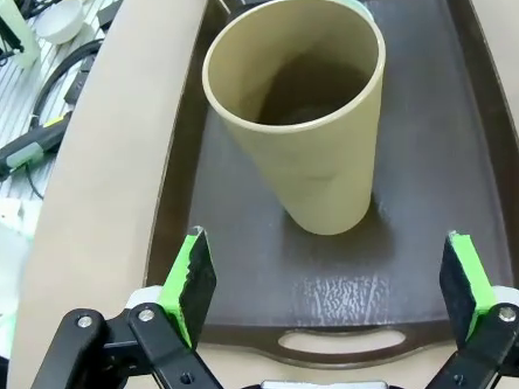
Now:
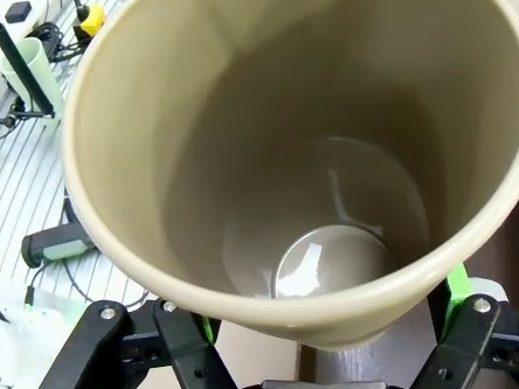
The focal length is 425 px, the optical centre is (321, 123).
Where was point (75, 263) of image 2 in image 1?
[37, 171]
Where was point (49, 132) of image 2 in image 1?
[25, 74]
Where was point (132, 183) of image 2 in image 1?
out of view
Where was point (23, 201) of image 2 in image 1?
[1, 132]
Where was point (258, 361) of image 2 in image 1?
[141, 188]
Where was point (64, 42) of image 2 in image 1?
out of view
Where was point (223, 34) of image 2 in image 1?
out of view
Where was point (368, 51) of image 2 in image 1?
out of view
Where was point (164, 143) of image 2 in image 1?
out of view
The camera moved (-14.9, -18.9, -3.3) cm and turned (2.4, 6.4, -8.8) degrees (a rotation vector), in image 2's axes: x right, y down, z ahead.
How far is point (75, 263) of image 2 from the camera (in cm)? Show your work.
Match in image 1: (37, 171)
Lens distortion: too large to triangulate
Depth by eye ≈ 54.8 cm
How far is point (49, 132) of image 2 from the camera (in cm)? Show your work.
Match in image 1: (25, 74)
Lens distortion: too large to triangulate
Depth by eye ≈ 68.5 cm
